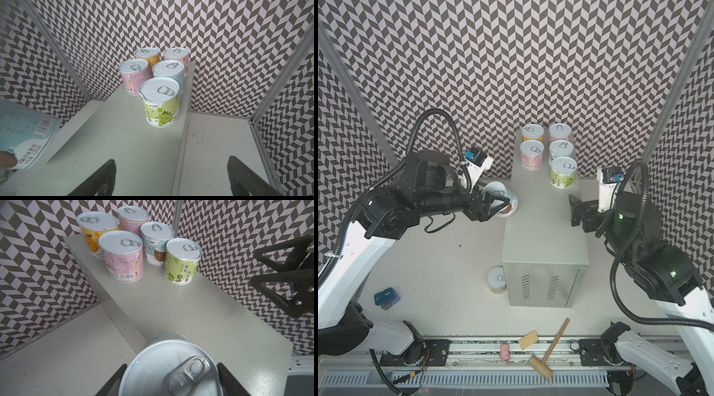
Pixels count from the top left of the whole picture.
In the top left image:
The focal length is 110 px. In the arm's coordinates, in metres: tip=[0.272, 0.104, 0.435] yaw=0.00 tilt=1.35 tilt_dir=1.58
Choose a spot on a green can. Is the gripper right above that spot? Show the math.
Green can: pixel (159, 105)
Where the gripper would land: (168, 191)
Offset right in the picture ≈ -0.006 m
Offset up in the picture ≈ 0.093 m
Picture right, in the arm's axes = (cos(yaw), sin(yaw)) = (cos(0.00), sin(0.00)) = (1.000, 0.000)
Picture up, in the arm's axes = (-sin(yaw), cos(yaw)) = (0.000, 1.000)
Move = offset right * picture right + offset up * picture up = -0.006 * (1.000, 0.000) + 0.093 * (0.000, 1.000) = (-0.006, 0.093) m
New position = tip + move = (0.272, 0.104) + (-0.006, 0.093) = (0.266, 0.197) m
Distance to move = sqrt((-0.006)^2 + 0.093^2) = 0.093 m
Lined up (within 0.02 m)? 0.093 >= 0.02, so no
